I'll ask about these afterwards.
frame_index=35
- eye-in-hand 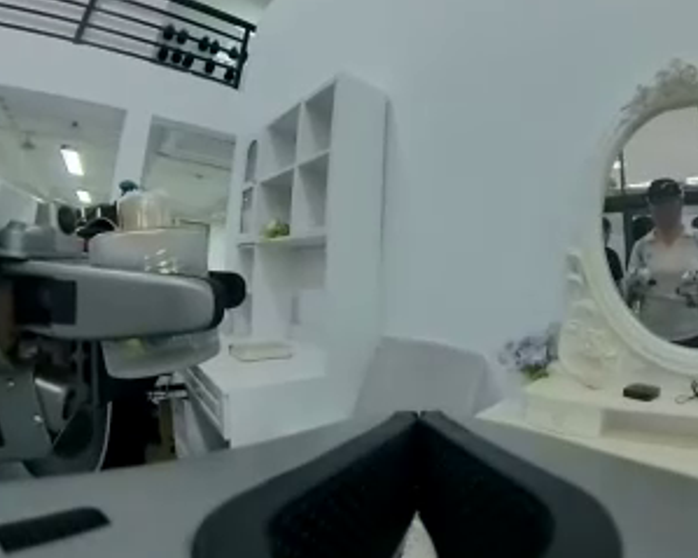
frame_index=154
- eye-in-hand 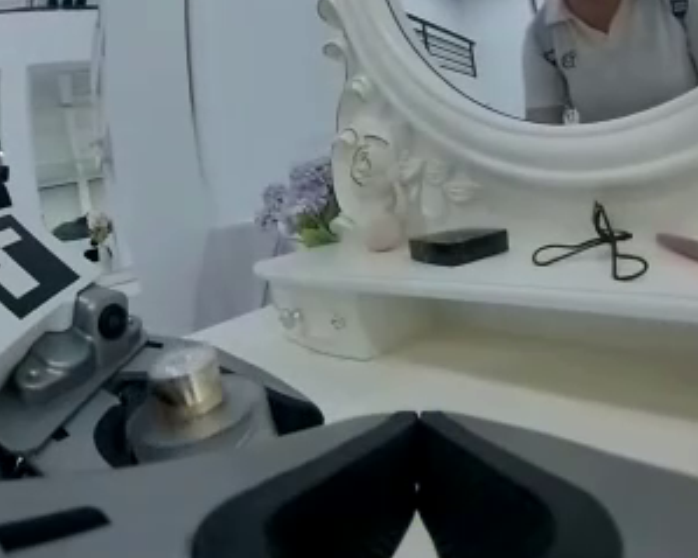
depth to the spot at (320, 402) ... 0.29 meters
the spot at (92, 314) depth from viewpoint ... 0.15 meters
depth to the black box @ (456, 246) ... 0.26 meters
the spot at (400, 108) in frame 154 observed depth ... 0.33 meters
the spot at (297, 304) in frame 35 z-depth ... 1.87 meters
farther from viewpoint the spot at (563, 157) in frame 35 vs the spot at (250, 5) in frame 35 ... The spot at (250, 5) in frame 35
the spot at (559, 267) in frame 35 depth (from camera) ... 0.81 meters
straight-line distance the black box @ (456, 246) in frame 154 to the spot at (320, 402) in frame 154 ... 0.17 meters
